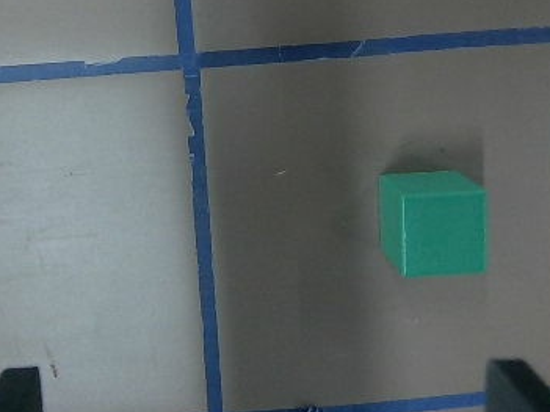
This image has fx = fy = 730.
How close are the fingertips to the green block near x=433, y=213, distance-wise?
10.9 in
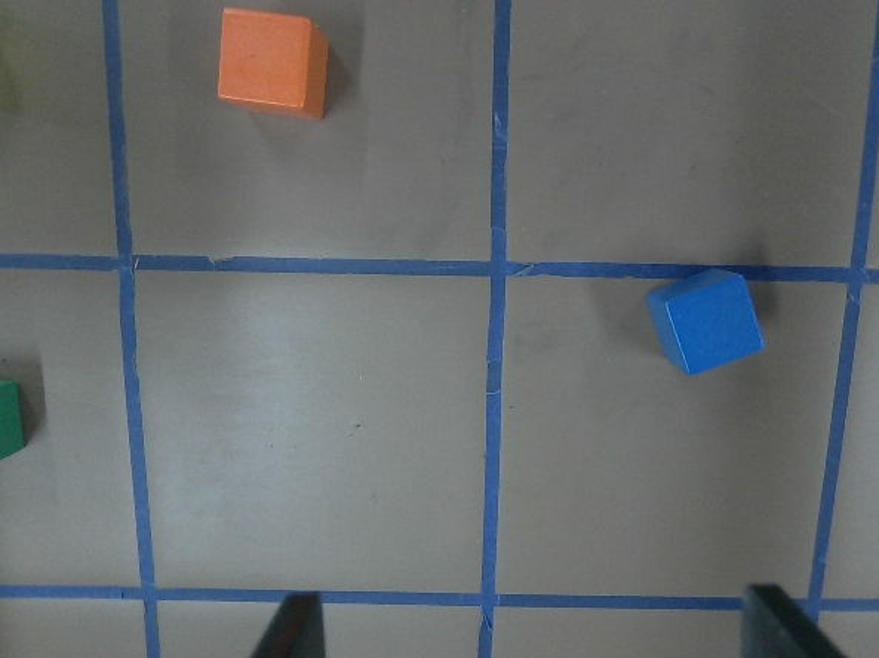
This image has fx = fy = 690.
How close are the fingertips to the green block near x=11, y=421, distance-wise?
17.5 in
